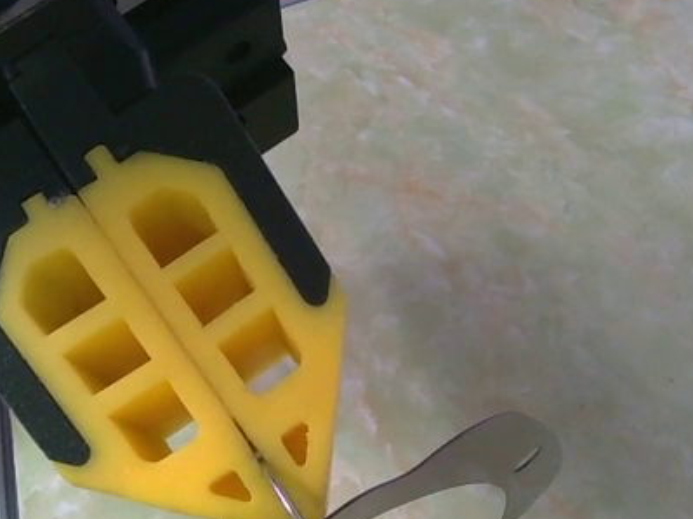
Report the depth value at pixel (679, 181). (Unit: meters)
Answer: 0.44 m
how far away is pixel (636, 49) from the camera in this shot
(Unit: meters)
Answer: 0.53 m
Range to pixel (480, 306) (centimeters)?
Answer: 39 cm
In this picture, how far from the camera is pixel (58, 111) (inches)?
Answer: 4 in
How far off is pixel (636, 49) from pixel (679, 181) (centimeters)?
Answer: 13 cm
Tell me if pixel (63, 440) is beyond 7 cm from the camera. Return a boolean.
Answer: true
